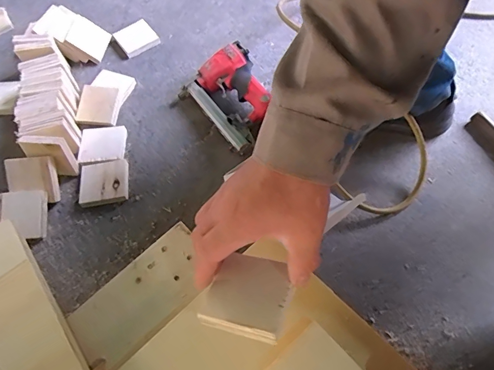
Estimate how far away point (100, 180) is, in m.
0.630
